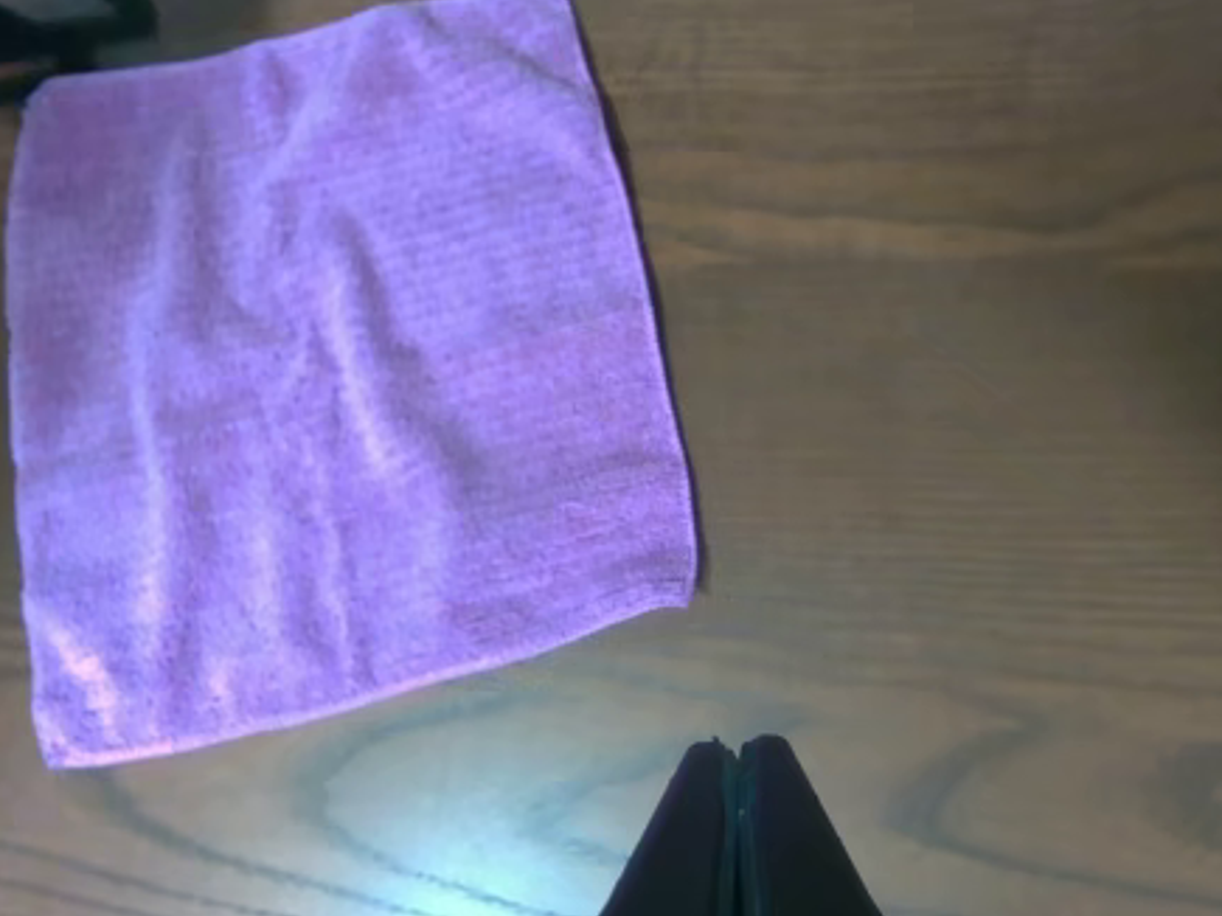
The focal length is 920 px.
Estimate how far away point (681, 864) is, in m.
0.067
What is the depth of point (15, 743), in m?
0.376
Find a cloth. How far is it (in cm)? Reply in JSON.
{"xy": [355, 479], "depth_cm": 37.5}
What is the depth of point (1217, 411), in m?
0.343
